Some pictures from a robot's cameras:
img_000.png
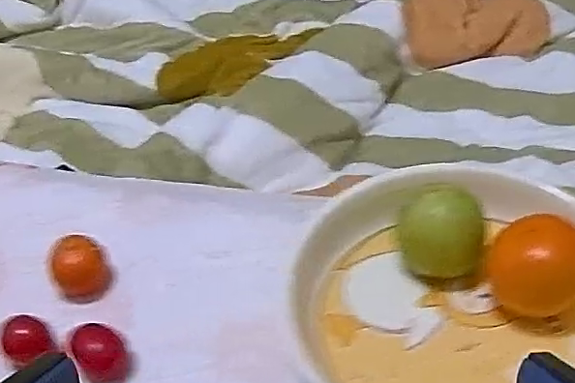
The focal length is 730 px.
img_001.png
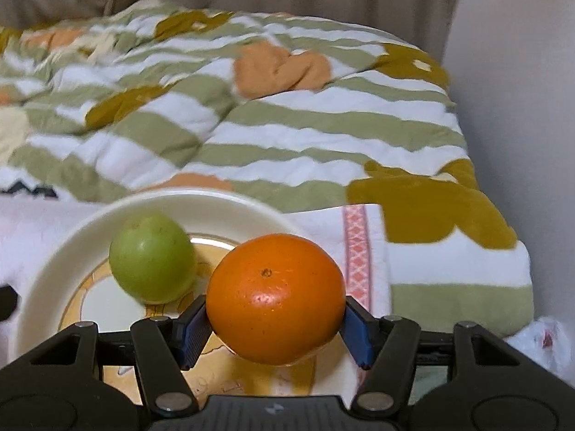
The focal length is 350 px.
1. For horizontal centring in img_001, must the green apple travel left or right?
Right.
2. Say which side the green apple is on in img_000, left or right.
Right.
